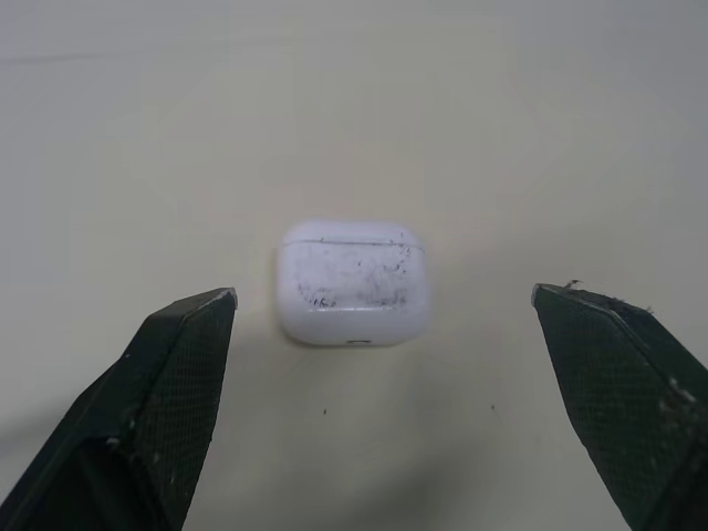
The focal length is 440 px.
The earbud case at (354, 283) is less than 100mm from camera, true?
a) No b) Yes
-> a
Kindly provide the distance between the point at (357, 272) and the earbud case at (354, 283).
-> 4mm
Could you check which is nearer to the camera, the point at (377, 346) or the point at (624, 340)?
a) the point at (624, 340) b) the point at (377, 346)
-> a
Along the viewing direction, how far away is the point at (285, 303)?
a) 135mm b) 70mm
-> a
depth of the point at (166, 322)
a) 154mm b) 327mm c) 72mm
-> c
